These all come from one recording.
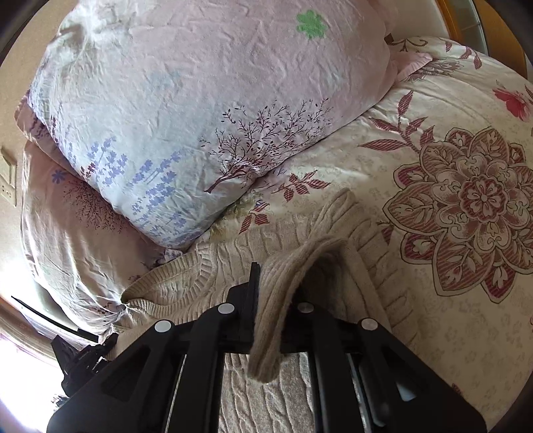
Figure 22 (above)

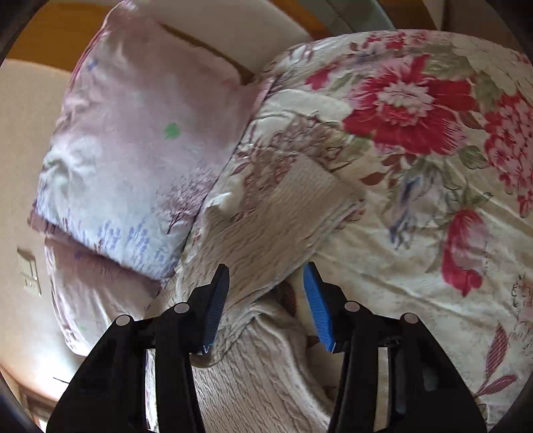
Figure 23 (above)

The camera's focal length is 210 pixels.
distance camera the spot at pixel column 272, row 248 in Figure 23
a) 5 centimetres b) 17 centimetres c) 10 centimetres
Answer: b)
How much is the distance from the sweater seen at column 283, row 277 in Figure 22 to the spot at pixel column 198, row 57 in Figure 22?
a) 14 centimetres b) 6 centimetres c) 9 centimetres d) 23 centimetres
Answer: a)
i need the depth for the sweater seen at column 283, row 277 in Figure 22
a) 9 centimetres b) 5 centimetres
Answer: a)
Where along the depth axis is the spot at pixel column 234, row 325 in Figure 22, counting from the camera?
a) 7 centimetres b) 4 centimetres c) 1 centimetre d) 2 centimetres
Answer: a)
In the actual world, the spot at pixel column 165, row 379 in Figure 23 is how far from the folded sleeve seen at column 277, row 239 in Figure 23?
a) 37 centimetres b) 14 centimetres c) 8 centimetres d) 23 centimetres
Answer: b)
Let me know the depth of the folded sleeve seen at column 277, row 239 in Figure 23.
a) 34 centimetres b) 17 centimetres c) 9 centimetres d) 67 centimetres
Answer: b)
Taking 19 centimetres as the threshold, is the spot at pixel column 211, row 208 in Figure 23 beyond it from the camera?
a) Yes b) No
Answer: a)
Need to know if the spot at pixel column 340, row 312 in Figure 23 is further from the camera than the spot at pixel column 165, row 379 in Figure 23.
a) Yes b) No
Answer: a)
